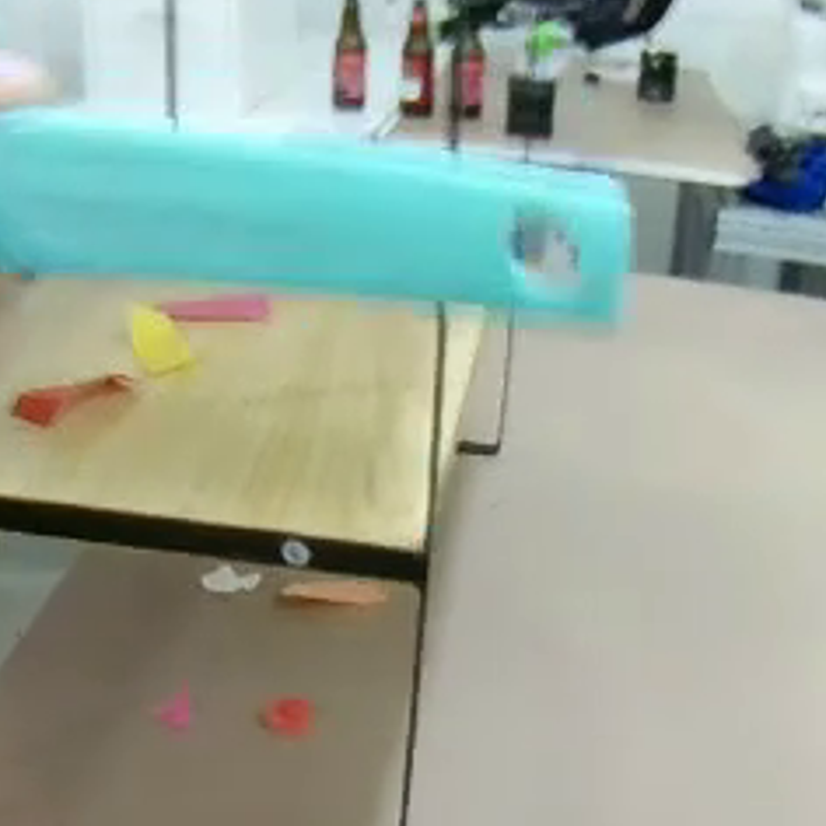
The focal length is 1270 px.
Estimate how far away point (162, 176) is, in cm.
21.6
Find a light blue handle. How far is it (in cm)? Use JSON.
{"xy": [47, 194], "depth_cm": 21.9}
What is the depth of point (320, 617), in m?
0.616
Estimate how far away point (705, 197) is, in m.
2.050
